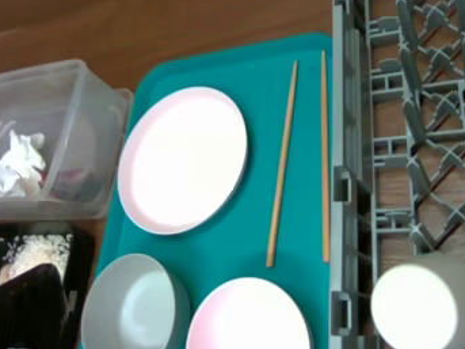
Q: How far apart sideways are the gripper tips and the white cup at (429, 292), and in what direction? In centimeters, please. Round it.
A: I'd say 10 centimeters right.
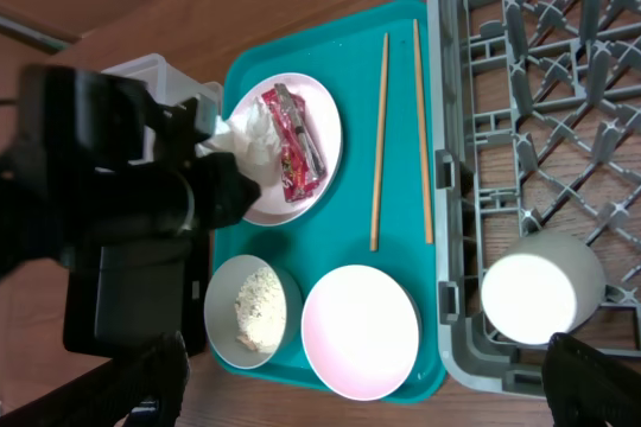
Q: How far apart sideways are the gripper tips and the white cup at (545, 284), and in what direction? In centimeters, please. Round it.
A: I'd say 11 centimeters right.
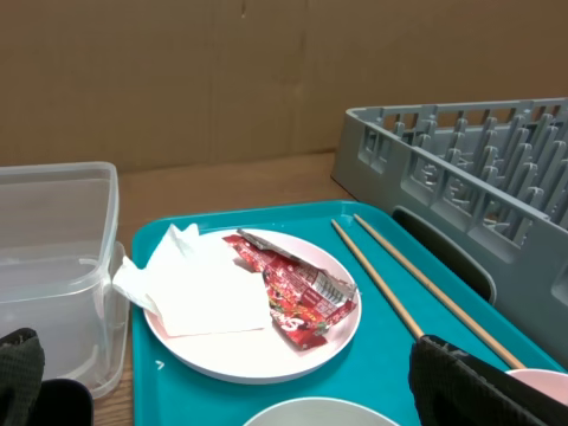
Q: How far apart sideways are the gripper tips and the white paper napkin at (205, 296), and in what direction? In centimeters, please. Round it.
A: I'd say 2 centimeters left.
